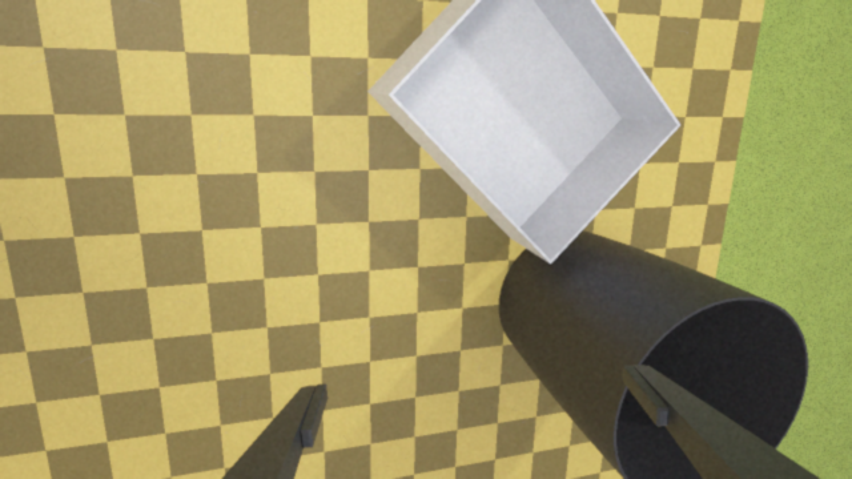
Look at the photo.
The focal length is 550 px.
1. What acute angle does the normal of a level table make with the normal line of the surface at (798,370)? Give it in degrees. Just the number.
90
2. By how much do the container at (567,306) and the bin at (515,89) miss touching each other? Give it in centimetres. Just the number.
1.1
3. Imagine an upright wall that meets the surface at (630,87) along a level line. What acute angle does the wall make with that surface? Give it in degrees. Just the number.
0
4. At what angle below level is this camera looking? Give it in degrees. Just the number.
67
